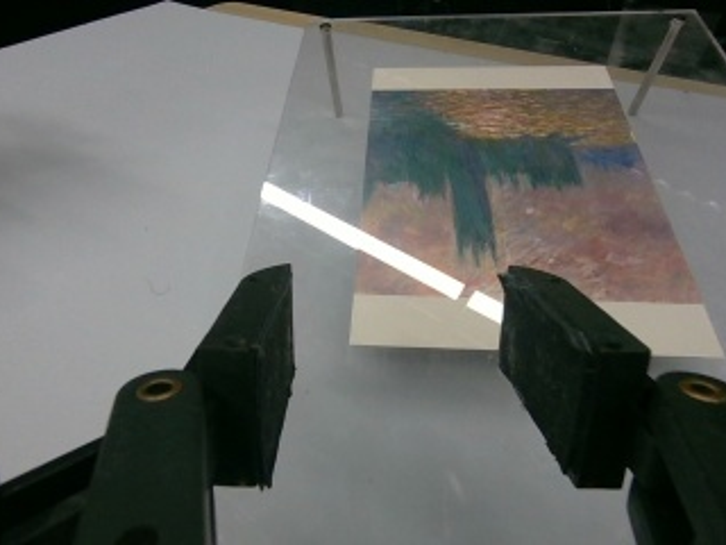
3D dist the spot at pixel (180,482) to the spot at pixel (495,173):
20cm
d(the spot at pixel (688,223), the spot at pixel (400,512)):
16cm
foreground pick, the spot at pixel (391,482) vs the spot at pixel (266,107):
the spot at pixel (391,482)
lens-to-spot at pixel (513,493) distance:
17cm
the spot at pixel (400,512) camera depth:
16cm
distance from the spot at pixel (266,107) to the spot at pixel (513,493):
33cm
